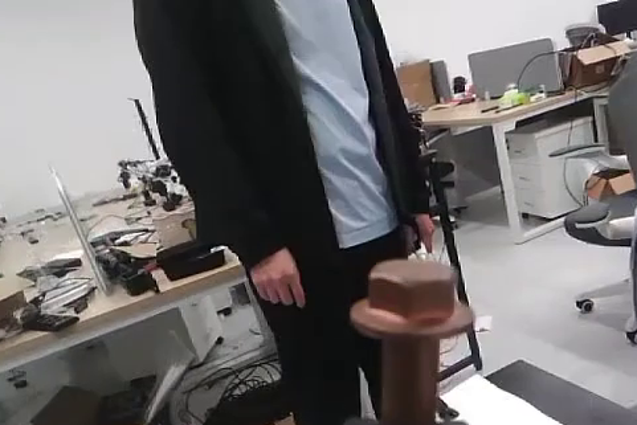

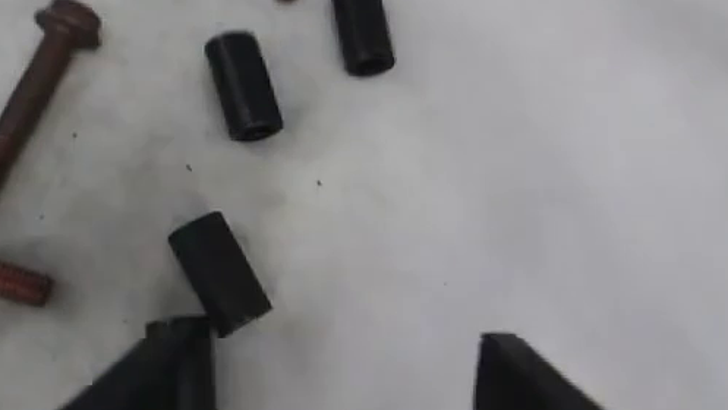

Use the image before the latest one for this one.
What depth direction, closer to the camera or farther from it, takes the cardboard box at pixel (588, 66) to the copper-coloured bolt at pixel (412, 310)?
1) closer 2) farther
1
